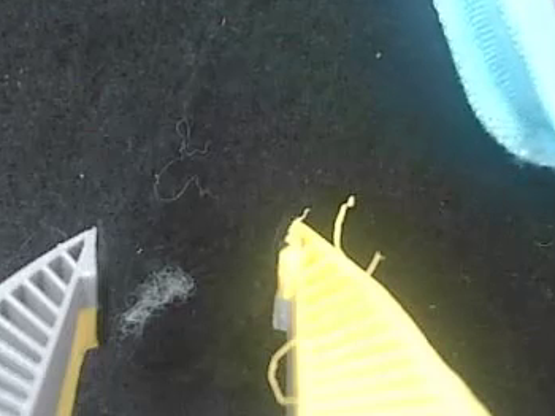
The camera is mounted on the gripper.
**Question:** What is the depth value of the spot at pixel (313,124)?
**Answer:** 0.161 m.

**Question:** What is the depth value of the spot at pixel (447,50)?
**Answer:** 0.168 m.

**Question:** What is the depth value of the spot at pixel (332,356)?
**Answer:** 0.104 m.

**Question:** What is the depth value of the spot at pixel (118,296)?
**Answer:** 0.150 m.

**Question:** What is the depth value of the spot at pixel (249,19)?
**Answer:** 0.160 m.

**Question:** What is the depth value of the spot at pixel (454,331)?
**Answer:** 0.165 m.

